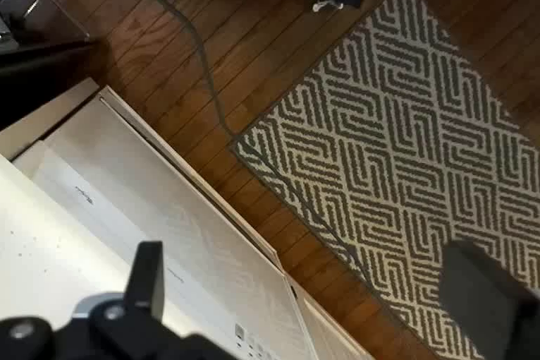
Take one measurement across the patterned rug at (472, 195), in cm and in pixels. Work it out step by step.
Real size: about 57.7 cm
Endpoints: (372, 288), (530, 143)
Apparent size = sqrt((530 - 372)^2 + (288 - 143)^2) = 214 px
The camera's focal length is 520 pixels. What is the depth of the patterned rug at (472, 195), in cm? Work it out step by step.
Depth = focal length * real size / apparent size = 520 * 57.7 / 214 = 140.2 cm
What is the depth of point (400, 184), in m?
1.420
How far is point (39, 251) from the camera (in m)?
0.456
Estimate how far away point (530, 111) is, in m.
1.364
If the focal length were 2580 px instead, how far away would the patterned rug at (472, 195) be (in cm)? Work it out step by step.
Depth = focal length * real size / apparent size = 2580 * 57.7 / 214 = 695.6 cm
